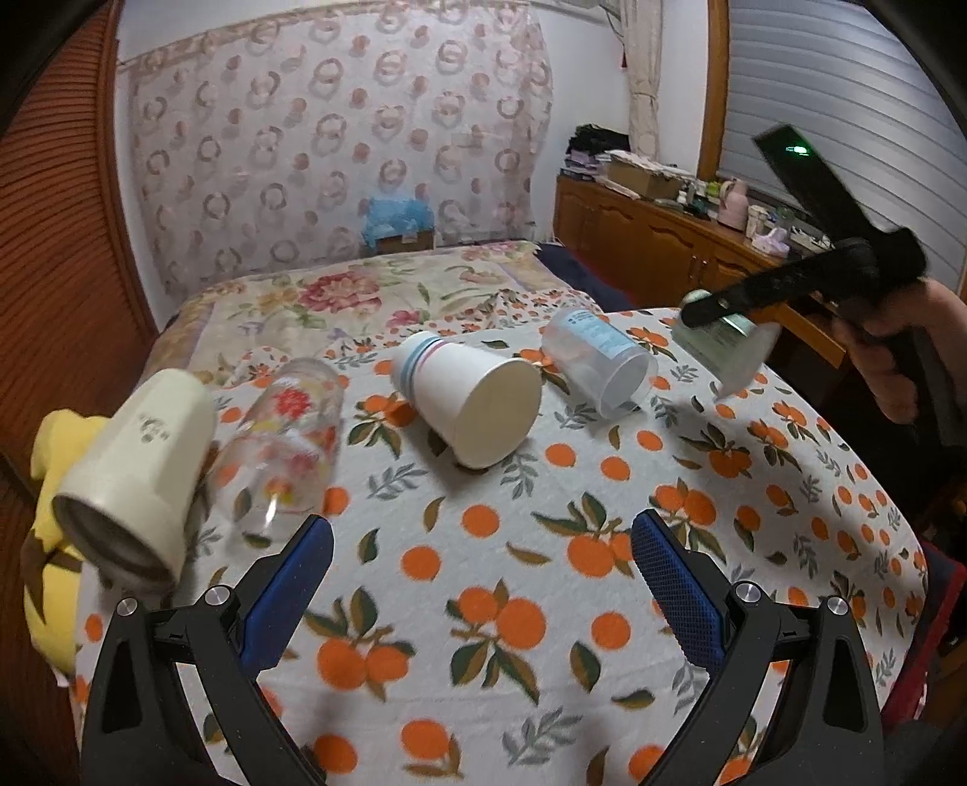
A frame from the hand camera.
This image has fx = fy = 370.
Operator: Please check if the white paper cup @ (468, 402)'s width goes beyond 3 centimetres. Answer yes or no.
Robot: yes
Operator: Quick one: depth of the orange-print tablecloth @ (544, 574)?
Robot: 18.0 centimetres
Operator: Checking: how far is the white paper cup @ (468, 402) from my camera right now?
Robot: 19.2 centimetres
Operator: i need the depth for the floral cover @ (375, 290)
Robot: 105.8 centimetres
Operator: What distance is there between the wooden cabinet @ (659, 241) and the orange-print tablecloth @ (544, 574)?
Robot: 167.0 centimetres
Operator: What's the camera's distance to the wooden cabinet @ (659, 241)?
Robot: 140.5 centimetres
